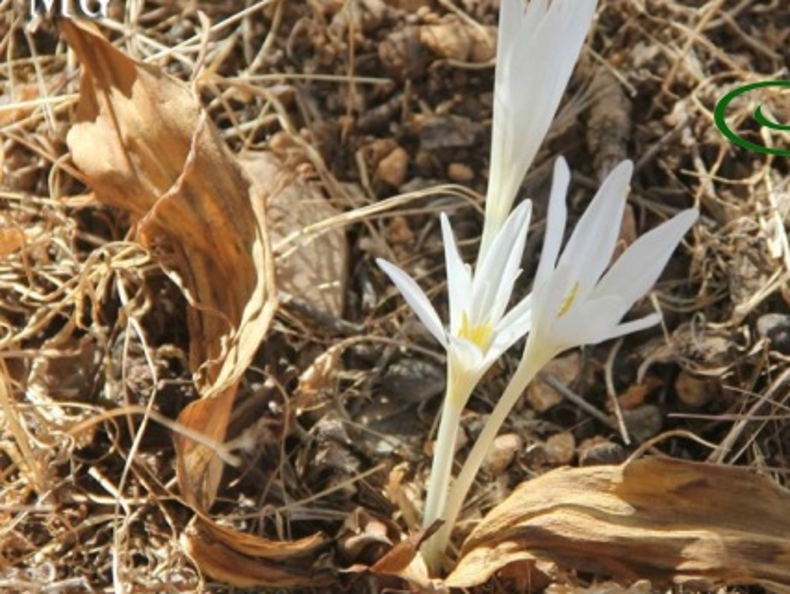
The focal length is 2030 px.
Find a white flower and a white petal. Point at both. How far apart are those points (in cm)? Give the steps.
White flower: pixel (575, 299), depth ≈ 37.8 cm
White petal: pixel (553, 221), depth ≈ 37.1 cm
Difference in the image plane ≈ 1.5 cm
Depth difference = 37.8 - 37.1 = 0.7 cm
Straight-line distance = sqrt(difference in the image plane^2 + depth difference^2) = sqrt(1.5^2 + 0.7^2) = 1.7 cm
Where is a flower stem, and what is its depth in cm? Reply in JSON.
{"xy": [484, 446], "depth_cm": 39.6}
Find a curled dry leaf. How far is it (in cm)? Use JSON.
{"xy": [178, 225], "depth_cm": 43.2}
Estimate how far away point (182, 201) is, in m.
0.430
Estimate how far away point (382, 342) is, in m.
0.451
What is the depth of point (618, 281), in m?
0.379
